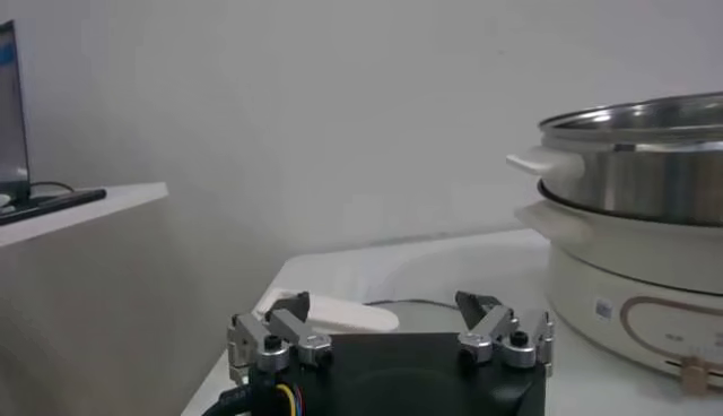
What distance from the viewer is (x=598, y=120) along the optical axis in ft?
1.55

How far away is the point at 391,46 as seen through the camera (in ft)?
2.19

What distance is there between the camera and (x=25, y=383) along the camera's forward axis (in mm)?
934

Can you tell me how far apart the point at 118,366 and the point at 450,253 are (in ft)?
2.78

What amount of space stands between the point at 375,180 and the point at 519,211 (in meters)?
0.36

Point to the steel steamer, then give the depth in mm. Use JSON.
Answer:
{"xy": [644, 159], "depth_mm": 280}

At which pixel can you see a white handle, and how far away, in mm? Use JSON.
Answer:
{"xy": [340, 315], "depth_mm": 361}

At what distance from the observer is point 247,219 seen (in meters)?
0.77

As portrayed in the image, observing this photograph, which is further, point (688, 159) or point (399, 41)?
point (399, 41)

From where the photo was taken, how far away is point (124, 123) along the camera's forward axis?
0.74m

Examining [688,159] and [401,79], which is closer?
[688,159]

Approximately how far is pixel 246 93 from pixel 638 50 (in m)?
0.71

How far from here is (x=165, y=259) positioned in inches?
31.96

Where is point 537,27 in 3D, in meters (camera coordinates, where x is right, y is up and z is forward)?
(0.301, 0.321, 0.643)

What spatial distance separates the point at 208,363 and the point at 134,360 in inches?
7.31

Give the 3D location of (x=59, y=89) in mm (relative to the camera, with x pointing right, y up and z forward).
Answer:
(-616, 245, 740)

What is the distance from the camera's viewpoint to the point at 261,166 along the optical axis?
0.74m

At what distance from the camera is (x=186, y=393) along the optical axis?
2.946 ft
